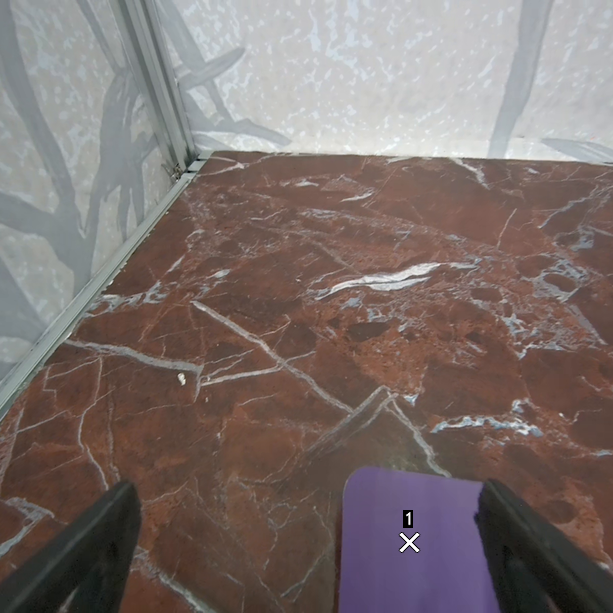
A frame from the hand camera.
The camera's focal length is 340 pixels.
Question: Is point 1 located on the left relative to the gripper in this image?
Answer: no

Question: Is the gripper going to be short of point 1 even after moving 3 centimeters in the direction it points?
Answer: no

